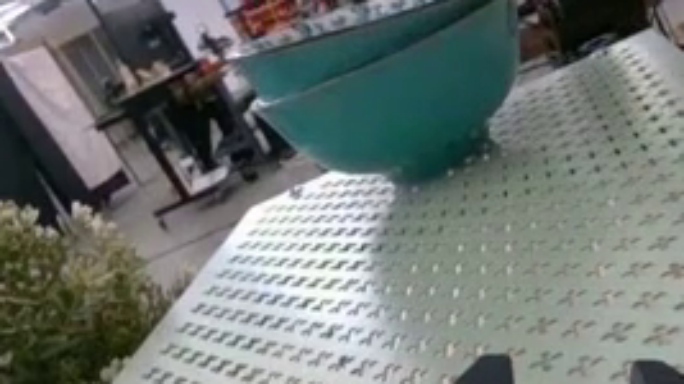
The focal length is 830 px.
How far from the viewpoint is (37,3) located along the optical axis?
4.52 m

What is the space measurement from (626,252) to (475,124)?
16.0cm

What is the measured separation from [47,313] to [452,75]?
19.4 cm

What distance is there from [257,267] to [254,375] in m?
0.10

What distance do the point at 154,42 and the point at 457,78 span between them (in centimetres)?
417.1

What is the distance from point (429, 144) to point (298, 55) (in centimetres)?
5.8

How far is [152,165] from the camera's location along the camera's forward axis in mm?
4310

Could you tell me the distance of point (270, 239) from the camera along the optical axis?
0.35m

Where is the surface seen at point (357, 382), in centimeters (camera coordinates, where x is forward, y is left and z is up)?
(18.7, -0.4, -4.3)

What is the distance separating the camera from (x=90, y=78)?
4324 mm

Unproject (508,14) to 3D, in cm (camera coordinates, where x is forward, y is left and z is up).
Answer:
(32.7, -6.6, 7.0)

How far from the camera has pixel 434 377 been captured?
174mm

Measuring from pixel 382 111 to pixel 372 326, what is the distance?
0.389 ft

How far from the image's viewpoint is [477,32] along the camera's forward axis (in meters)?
0.32

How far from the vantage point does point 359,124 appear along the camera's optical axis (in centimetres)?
31.7

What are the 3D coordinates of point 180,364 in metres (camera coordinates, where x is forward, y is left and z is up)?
(0.256, 0.046, -0.051)

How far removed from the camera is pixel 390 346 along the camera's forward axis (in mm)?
198

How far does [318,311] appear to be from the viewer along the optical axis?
0.24m
